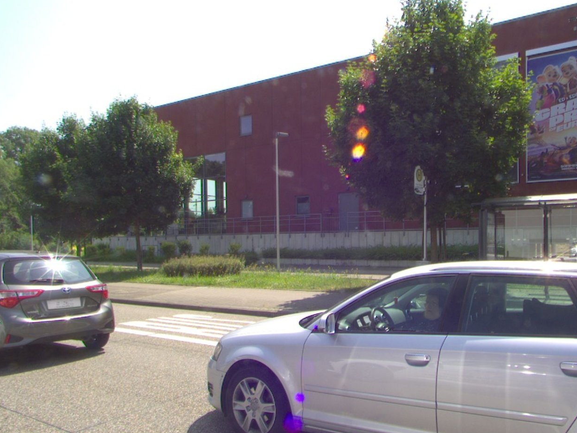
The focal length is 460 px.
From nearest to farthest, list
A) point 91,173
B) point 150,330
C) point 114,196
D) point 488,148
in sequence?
point 150,330 → point 488,148 → point 114,196 → point 91,173

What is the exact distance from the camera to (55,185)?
25.4m

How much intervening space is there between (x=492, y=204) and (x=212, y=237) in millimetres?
23949

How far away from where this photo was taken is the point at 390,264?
76.5 ft

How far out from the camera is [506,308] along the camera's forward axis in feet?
12.7

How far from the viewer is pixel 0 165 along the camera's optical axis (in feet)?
269

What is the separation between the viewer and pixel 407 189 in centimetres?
1302

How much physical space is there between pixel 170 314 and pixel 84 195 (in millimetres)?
12486

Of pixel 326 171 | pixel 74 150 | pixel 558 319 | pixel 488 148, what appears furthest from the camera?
pixel 326 171

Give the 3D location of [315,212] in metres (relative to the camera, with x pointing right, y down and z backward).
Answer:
(1.78, -0.23, -29.92)

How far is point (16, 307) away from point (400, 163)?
29.7ft

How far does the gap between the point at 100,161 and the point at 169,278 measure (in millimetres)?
6861

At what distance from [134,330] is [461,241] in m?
17.9

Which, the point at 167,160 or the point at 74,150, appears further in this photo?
the point at 74,150

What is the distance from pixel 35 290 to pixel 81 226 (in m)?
21.0

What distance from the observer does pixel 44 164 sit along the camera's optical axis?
83.0 ft

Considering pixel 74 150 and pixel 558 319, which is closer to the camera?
pixel 558 319

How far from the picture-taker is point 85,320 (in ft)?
21.9

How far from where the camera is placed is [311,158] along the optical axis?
1187 inches

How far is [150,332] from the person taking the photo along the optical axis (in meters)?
8.70

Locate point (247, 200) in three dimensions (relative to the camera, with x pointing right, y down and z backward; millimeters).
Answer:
(-2890, -1058, -33575)

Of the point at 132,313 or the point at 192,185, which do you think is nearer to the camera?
the point at 132,313

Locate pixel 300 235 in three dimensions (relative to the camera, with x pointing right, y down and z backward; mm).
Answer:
(802, 1165, -28439)
